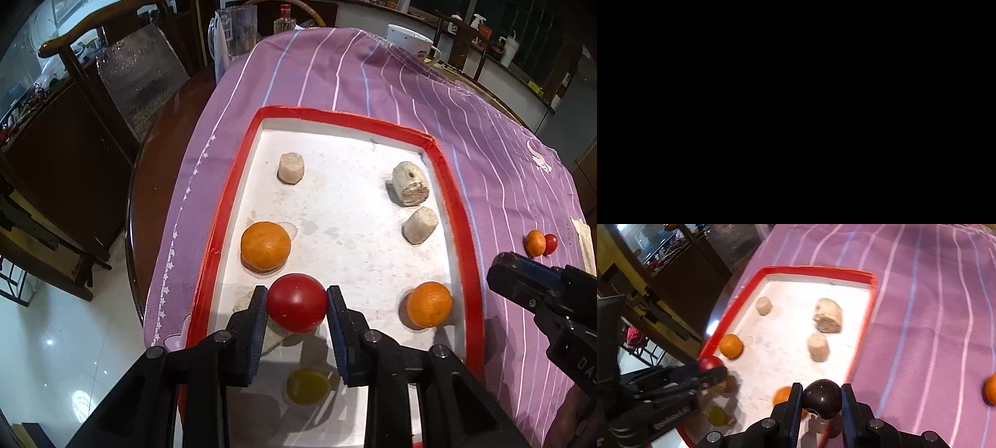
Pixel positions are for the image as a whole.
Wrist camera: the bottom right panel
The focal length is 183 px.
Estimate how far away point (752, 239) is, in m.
0.611
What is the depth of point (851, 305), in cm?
23.7
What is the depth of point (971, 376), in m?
0.147
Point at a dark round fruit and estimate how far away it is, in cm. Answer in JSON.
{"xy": [822, 397], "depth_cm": 10.8}
